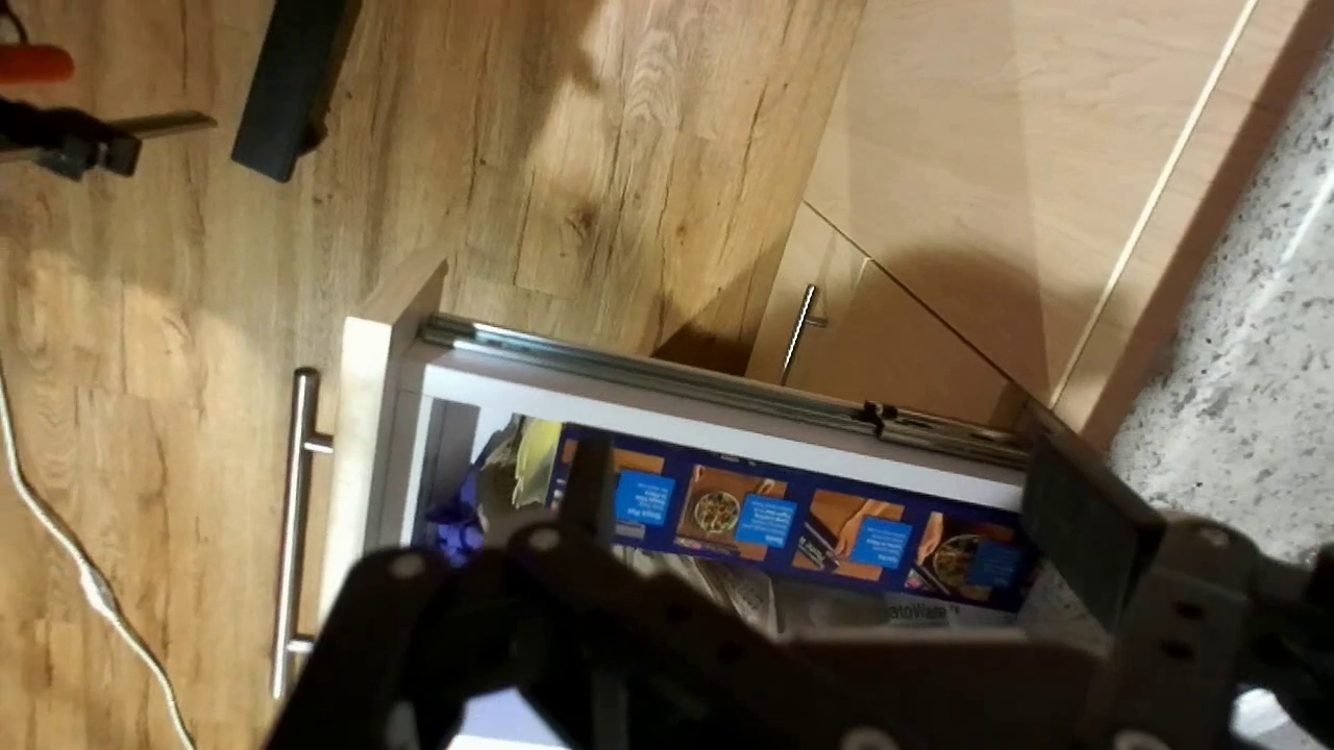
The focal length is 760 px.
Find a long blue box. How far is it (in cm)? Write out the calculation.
Pixel: (750, 516)
Edge pixels: (783, 575), (804, 469)
Size in the image = sqrt((804 - 783)^2 + (575 - 469)^2) = 108 px
Actual size: about 5.9 cm
Depth = focal length * actual size / size in the image = 760 * 5.9 / 108 = 41.5 cm
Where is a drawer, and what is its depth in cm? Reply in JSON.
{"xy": [354, 438], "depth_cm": 33.1}
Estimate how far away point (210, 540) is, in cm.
127.9
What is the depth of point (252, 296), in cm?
113.1
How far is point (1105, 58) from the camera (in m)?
0.44
